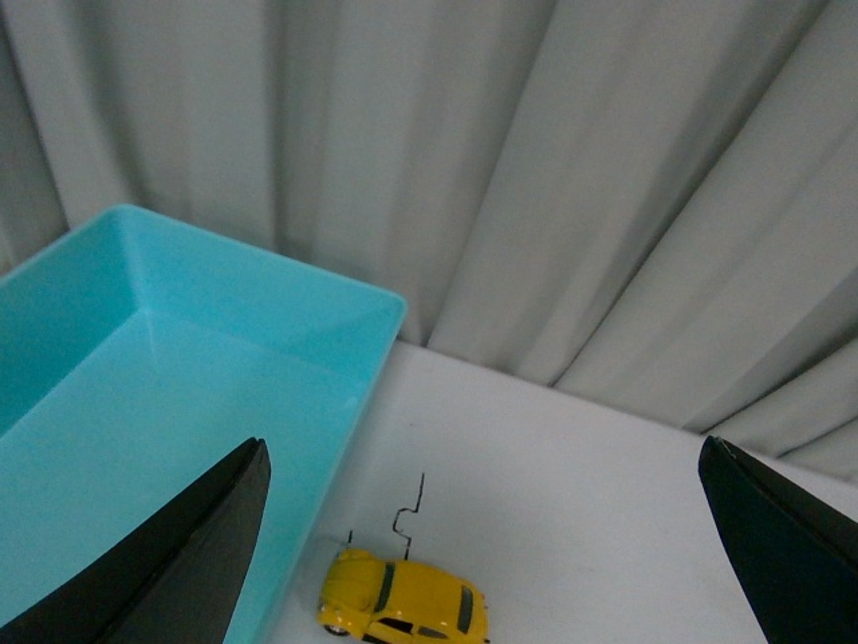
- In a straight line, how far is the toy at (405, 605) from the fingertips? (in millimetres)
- 250 mm.
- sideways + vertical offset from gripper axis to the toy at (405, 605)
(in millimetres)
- To center the toy at (405, 605) on the tool axis, the gripper moves 22 mm to the left and 223 mm down.
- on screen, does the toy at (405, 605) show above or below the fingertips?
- The toy at (405, 605) appears below the fingertips in the frame.
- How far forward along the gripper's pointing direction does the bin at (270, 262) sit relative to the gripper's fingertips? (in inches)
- Something like 11.7 in.
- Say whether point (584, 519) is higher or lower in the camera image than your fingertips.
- In the camera image, point (584, 519) appears lower than the fingertips.
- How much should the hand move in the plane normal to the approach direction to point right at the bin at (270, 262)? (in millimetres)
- You'd move 127 mm to the left and 88 mm down.
